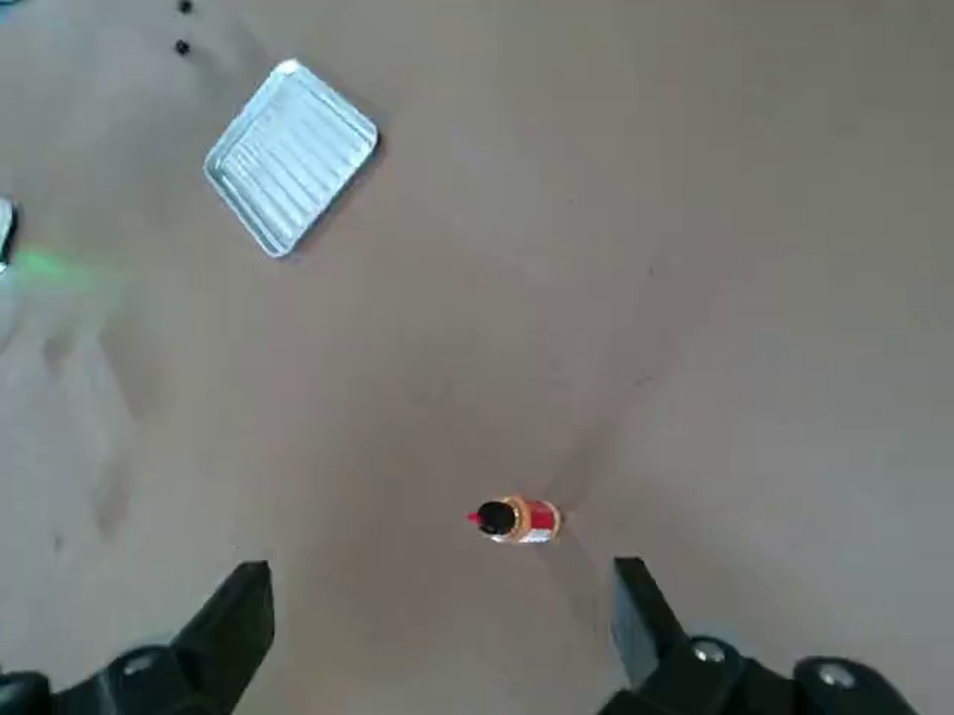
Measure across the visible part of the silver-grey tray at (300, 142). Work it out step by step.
Real size ≈ 20.2 cm
Opposite edges: (238, 216), (337, 93)
Apparent size = √((337 − 238)² + (216 − 93)²) = 158 px
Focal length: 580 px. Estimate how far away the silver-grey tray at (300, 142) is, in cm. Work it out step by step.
Distance = focal length × real size / apparent size = 580 × 20.2 / 158 = 74.2 cm
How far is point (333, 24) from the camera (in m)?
0.775
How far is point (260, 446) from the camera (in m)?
0.635
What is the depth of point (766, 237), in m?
0.450
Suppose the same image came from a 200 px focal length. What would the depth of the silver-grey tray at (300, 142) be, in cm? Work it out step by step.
Distance = focal length × real size / apparent size = 200 × 20.2 / 158 = 25.6 cm
